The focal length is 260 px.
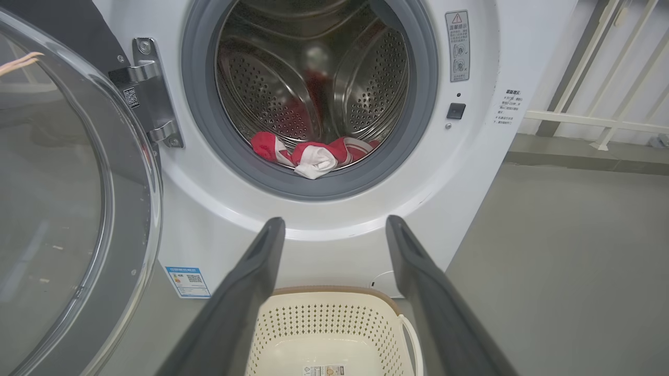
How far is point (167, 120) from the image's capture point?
329 mm

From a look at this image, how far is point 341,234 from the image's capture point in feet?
1.514

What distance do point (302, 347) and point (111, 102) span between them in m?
0.525

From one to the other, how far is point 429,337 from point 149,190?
23.7cm

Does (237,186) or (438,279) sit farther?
(237,186)

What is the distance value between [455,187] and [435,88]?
0.161m

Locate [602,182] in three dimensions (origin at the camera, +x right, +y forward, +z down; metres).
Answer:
(1.217, 1.092, -0.006)

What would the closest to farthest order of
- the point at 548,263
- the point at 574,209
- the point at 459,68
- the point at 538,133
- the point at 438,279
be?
the point at 438,279, the point at 459,68, the point at 548,263, the point at 574,209, the point at 538,133

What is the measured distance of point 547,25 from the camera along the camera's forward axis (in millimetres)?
273

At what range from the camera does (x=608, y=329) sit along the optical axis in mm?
557

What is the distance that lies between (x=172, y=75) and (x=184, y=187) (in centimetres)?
16.3

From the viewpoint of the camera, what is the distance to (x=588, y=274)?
0.686 m

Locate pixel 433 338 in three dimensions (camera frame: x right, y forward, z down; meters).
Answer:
(0.025, 0.063, 0.039)

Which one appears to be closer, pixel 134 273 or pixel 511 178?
pixel 134 273

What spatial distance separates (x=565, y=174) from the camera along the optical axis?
3.703ft

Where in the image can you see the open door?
(63, 183)

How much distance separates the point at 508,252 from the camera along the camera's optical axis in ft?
2.446

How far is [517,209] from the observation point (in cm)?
91.5
